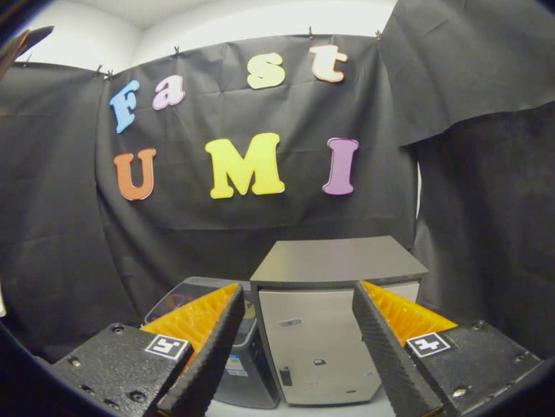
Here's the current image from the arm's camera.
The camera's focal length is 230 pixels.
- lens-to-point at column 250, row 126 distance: 104.2 cm.
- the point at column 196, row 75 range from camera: 104.1 cm.
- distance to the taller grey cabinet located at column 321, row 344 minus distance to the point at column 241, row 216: -62.8 cm.
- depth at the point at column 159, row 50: 103.8 cm.
